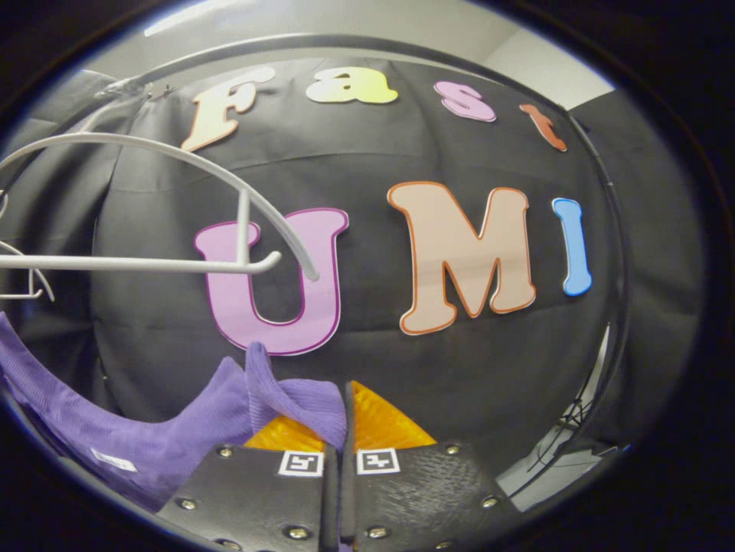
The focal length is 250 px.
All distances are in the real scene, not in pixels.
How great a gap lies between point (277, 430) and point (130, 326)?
1.795 feet

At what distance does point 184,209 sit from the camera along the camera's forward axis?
40.3cm

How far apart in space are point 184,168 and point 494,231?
2.343 feet

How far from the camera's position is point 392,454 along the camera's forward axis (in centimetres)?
6.3

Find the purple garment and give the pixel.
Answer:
(168, 438)

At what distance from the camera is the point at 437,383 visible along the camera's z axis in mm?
434

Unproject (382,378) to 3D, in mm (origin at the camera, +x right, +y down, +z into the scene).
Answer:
(33, 216, 422)

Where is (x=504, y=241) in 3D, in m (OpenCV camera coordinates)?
(0.293, -0.082, 0.456)

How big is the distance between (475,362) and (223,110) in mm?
920

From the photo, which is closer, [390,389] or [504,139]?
[390,389]

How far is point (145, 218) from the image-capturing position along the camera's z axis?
0.368m

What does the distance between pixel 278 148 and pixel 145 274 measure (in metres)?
0.422

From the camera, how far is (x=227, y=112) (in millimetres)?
420

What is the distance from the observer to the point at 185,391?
39.7 cm

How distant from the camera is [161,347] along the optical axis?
0.389m

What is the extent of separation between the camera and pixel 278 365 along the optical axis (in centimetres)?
39.9

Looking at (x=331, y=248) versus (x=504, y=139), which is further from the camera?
(x=504, y=139)

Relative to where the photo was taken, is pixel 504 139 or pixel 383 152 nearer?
pixel 383 152
